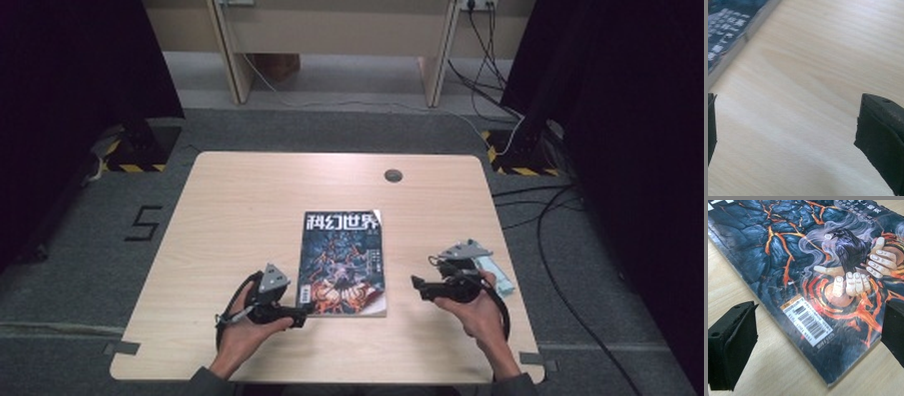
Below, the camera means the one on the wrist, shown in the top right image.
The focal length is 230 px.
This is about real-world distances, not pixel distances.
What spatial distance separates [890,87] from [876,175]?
6.8 cm

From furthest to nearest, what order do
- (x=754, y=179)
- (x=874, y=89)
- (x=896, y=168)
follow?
(x=874, y=89) > (x=754, y=179) > (x=896, y=168)

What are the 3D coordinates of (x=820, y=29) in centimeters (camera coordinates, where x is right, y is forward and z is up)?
(1.2, 20.7, 6.1)

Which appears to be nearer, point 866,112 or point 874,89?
point 866,112

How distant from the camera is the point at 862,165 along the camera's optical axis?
156 millimetres

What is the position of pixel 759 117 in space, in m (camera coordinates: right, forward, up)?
(-0.034, 0.164, -0.015)

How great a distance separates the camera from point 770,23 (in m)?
0.207

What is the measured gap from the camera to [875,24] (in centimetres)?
21.5

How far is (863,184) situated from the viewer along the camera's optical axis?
0.151 metres

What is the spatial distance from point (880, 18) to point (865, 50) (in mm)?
42

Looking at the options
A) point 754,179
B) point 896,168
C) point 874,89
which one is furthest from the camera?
point 874,89

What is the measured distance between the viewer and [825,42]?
20.1 centimetres

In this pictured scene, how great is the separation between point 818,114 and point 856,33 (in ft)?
0.284

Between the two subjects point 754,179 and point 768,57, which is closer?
point 754,179

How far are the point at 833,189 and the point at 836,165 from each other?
1.5cm

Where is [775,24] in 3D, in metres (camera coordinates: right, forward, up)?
(-0.028, 0.207, 0.068)

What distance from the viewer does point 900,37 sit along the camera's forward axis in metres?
0.209

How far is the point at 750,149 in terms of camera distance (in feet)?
0.504

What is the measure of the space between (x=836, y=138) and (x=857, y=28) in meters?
0.104

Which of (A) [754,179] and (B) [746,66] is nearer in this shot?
(A) [754,179]

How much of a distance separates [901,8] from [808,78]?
0.117m

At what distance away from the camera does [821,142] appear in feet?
0.526

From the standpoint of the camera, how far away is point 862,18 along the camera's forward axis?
0.711 ft
